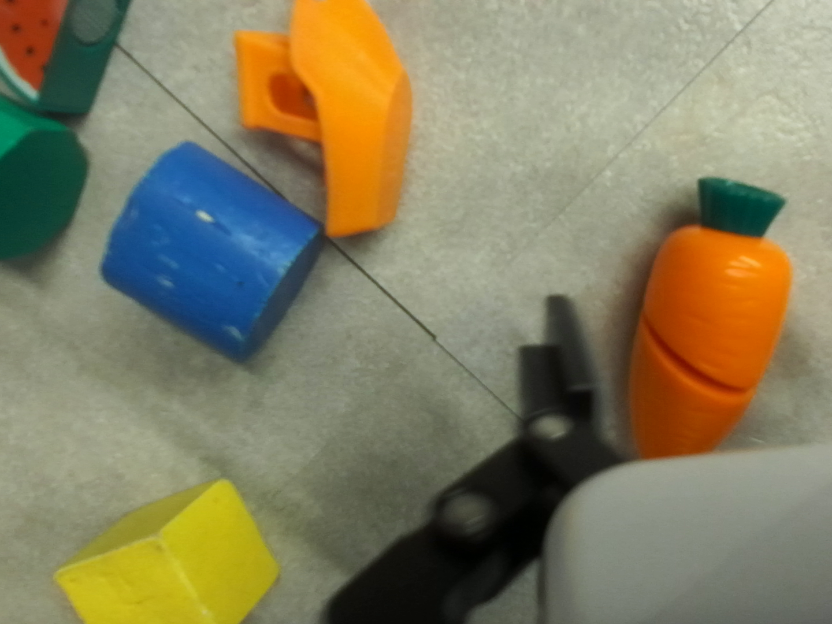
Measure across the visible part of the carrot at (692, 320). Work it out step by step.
Real size ≈ 3.3 cm
Edge pixels: (643, 309), (777, 340)
Size in pixels = √((777 - 643)² + (340 - 309)²) = 138 px
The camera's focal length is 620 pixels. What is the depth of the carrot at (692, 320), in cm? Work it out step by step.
Distance from the camera = focal length · real size / size in pixels = 620 · 3.3 / 138 = 14.8 cm
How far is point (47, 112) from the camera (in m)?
0.170
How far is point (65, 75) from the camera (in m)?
0.156
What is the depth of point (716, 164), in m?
0.168
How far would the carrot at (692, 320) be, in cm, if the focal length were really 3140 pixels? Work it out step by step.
Distance from the camera = focal length · real size / size in pixels = 3140 · 3.3 / 138 = 75.1 cm
